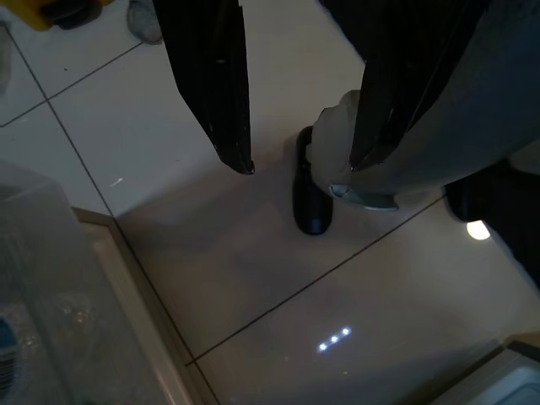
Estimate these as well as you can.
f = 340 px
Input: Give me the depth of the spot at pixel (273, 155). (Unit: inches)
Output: 25.1 in
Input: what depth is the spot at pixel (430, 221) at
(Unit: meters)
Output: 0.608 m
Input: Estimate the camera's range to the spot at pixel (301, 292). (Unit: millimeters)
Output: 599 mm
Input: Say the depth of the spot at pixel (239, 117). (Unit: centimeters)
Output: 8.4 cm
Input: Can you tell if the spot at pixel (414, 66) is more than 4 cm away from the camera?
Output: Yes
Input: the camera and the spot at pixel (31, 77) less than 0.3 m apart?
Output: No
